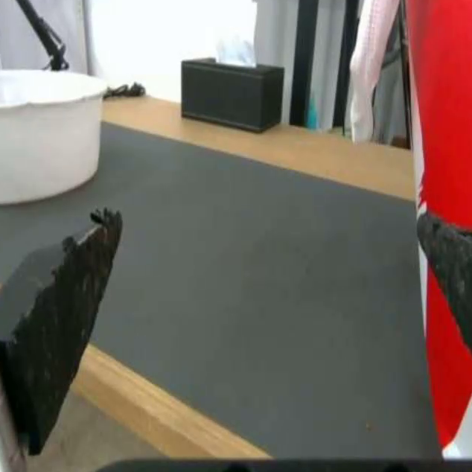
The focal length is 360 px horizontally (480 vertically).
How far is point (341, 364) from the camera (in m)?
0.266
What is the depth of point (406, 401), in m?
0.241
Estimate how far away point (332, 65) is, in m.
1.418
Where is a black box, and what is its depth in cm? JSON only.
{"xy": [232, 95], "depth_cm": 76.0}
